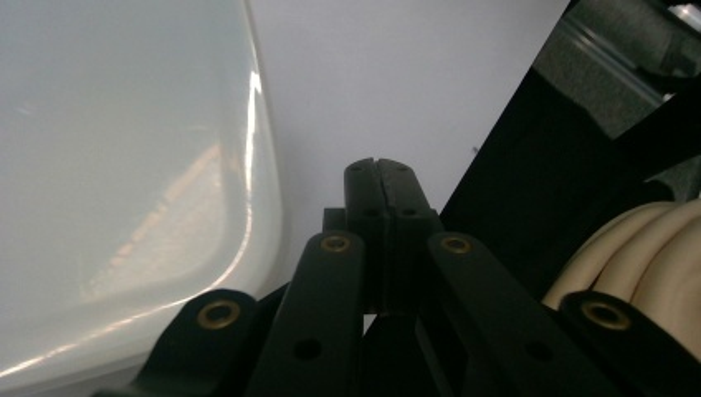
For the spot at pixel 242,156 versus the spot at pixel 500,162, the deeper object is the spot at pixel 500,162.
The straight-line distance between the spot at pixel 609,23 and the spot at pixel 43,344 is 147.5 cm.
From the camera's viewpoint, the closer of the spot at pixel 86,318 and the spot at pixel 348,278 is the spot at pixel 348,278.
